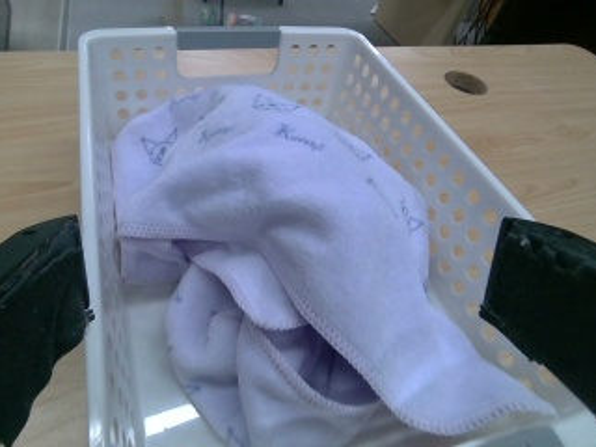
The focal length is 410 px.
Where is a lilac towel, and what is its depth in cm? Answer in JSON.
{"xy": [267, 213], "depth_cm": 19.2}
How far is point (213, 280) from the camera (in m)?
0.212
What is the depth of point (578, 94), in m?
0.476
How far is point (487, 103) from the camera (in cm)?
43.6
